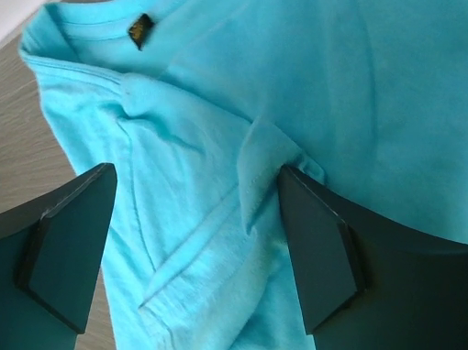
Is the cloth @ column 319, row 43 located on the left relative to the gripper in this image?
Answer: No.
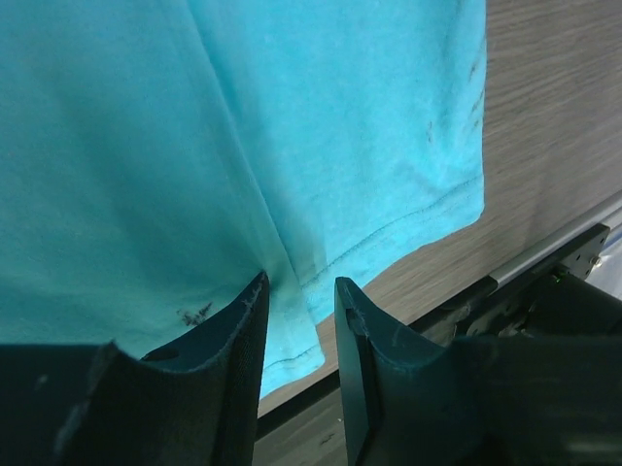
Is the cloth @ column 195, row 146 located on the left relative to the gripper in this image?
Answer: Yes.
